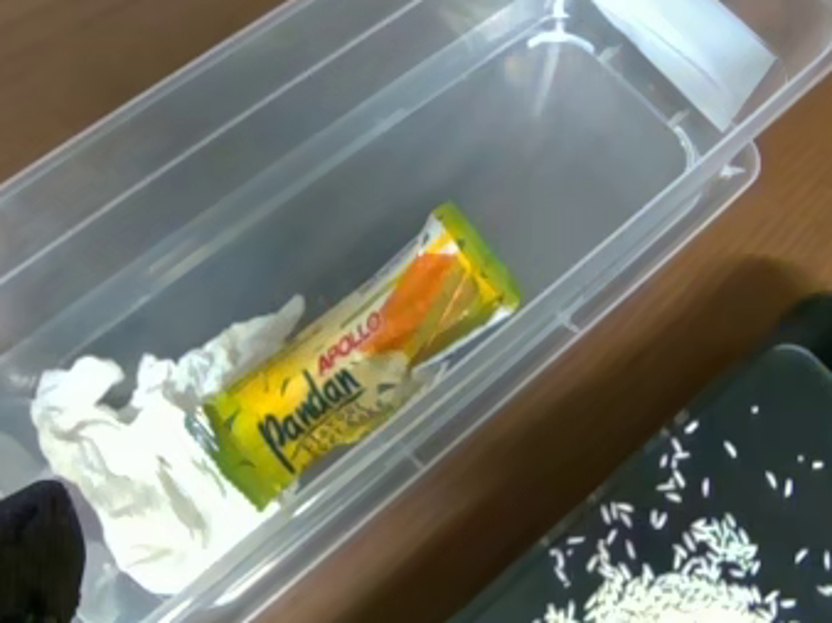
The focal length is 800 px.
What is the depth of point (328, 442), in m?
0.290
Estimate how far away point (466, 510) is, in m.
0.306
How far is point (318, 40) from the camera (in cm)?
28.4
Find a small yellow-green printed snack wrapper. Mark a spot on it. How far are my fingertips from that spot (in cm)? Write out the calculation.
Where the fingertips would meet: pixel (456, 553), depth ≈ 9.5 cm
Small yellow-green printed snack wrapper: pixel (326, 390), depth ≈ 30.0 cm
Forward = object depth − fingertip depth = 30.0 − 9.5 = 20.5 cm
Right of the fingertips ≈ -4.9 cm
Down from the fingertips ≈ 1.4 cm
Straight-line distance = √(forward² + right² + down²) = √(20.5² + (-4.9)² + 1.4²) = 21.1 cm
